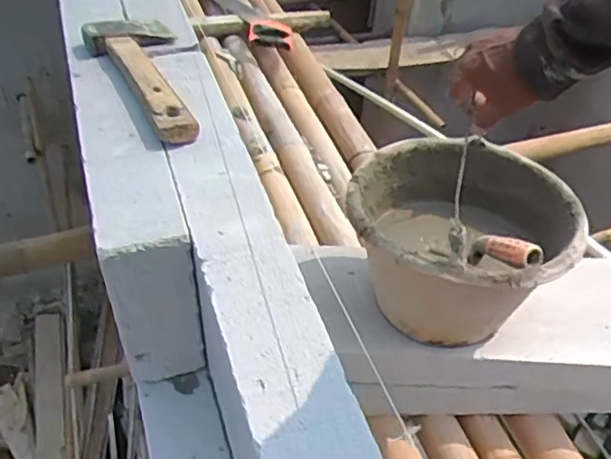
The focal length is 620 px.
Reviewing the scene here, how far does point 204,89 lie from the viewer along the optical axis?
0.68 metres

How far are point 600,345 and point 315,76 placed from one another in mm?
988

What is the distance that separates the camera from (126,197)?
21.30 inches

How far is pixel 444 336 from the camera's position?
2.728 feet

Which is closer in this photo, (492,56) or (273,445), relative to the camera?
(273,445)

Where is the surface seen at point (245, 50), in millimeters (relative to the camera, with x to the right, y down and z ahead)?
(-158, -473, 1635)

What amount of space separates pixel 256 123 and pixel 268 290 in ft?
3.31

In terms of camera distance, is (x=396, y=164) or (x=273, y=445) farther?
(x=396, y=164)

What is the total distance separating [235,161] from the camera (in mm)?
583

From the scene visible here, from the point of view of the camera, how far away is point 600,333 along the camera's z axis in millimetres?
869

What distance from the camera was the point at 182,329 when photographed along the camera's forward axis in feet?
1.94

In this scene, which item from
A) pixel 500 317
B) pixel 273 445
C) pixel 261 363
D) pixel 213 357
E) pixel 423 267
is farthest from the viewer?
pixel 500 317

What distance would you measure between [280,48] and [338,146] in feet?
1.17

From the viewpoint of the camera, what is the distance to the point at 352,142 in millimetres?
1404

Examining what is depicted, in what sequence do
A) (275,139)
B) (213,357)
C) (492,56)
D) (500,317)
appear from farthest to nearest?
1. (275,139)
2. (500,317)
3. (213,357)
4. (492,56)

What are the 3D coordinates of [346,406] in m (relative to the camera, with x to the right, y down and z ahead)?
(0.028, 0.118, 0.416)

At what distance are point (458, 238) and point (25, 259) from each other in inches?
34.36

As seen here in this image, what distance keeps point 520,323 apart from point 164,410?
1.697ft

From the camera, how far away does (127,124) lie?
60.9 centimetres

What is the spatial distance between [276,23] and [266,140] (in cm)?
45.5

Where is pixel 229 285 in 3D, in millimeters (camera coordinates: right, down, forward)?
(-59, 43, 482)

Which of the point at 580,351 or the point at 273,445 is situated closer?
the point at 273,445

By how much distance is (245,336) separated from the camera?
0.45 metres
